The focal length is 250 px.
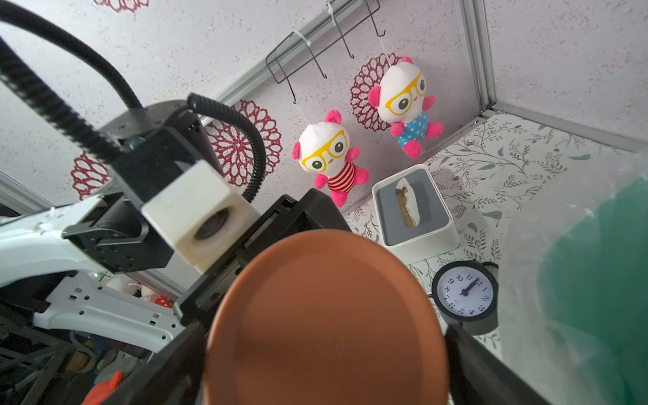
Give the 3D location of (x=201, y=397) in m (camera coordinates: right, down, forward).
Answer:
(-0.036, 0.054, 0.074)

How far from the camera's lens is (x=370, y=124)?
0.638 m

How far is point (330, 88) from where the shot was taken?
572 millimetres

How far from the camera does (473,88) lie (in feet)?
2.116

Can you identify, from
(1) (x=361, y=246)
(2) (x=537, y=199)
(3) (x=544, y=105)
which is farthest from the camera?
(3) (x=544, y=105)

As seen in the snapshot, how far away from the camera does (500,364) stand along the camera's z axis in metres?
0.064

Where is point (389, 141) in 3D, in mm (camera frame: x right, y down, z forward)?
(179, -156, 672)

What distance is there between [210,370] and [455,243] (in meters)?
0.442

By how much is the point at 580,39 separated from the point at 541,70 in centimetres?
8.9

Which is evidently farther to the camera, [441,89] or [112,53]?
[441,89]

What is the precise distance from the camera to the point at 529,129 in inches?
20.26

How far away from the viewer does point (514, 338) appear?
0.133m

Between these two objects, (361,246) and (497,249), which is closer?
(361,246)

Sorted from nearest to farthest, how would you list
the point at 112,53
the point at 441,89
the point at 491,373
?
1. the point at 491,373
2. the point at 112,53
3. the point at 441,89

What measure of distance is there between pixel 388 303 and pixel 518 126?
635mm

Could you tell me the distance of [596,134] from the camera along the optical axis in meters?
0.439

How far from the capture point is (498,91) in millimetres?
622

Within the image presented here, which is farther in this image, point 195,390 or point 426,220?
point 426,220

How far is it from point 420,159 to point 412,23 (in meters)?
0.294

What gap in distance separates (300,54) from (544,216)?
19.69 inches

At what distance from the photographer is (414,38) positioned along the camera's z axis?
55.6 centimetres

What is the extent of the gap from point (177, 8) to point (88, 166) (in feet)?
1.237

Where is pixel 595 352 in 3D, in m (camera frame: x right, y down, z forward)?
(0.111, 0.057, 0.102)
